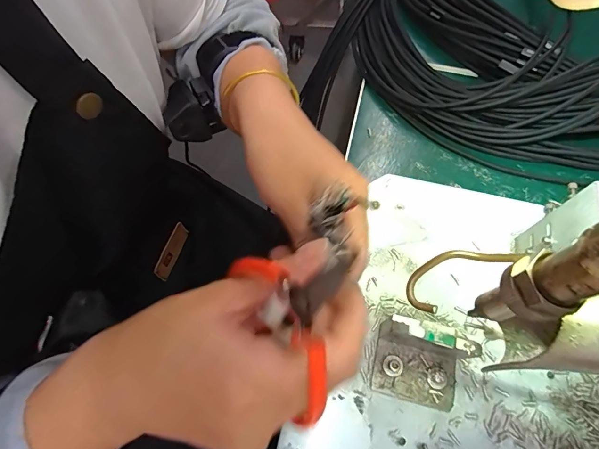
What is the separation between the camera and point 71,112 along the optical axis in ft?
0.652

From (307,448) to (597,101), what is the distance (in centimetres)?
33.8

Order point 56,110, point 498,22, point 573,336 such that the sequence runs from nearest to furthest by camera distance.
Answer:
point 573,336, point 56,110, point 498,22

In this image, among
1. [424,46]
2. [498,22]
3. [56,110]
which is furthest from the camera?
[424,46]

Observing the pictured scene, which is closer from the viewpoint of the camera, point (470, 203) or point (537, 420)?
point (537, 420)

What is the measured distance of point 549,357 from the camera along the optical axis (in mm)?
129

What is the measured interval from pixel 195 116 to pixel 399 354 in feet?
0.731

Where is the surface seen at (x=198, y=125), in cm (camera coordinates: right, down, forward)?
(-7.8, -7.7, 28.1)

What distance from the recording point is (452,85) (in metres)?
0.307

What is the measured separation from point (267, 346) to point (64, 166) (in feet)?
0.526

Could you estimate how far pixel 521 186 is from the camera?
290 mm

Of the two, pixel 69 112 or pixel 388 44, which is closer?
pixel 69 112

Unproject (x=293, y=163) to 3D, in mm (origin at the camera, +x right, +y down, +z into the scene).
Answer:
(-3, -34, 198)

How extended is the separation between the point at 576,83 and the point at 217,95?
288 mm

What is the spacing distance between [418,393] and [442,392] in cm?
1.5

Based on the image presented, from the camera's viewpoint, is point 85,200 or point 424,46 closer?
point 85,200

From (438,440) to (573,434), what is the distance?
8.0 centimetres

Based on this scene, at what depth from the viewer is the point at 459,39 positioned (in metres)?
0.331

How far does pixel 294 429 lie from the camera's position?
0.714 feet

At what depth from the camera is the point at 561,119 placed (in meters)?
0.288

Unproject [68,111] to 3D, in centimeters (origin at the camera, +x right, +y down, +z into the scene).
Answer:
(-12.4, -6.1, 19.7)

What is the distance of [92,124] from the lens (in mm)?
213

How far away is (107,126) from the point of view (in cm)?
22.3
